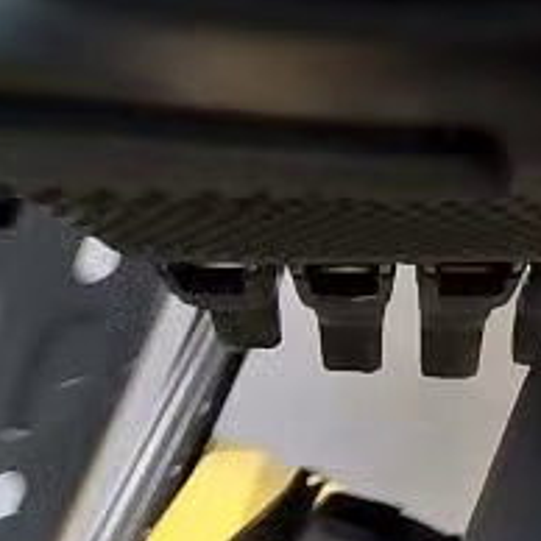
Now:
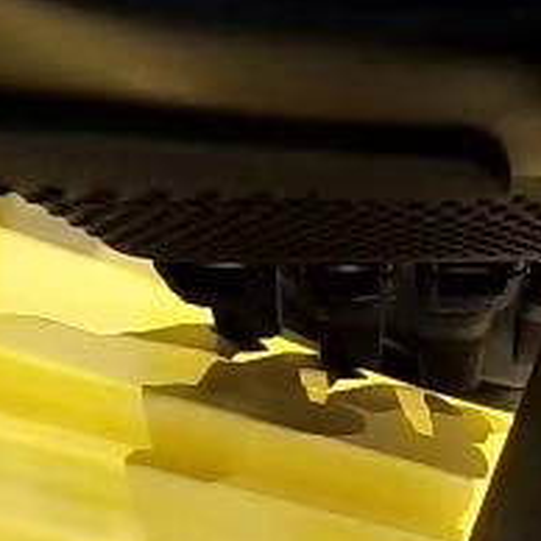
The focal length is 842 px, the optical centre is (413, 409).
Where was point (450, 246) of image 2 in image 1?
on the gripper
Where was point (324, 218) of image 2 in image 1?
on the gripper
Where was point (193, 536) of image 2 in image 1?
out of view
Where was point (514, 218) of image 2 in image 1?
on the gripper
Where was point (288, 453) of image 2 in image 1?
out of view
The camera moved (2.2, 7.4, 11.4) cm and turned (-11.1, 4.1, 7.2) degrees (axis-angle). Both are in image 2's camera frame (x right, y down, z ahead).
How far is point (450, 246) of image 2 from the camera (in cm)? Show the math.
In image 1: it moves with the camera, so can't triangulate
Estimated depth ~ 8.1 cm
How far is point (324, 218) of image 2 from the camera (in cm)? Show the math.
In image 1: it moves with the camera, so can't triangulate
Estimated depth ~ 7.6 cm
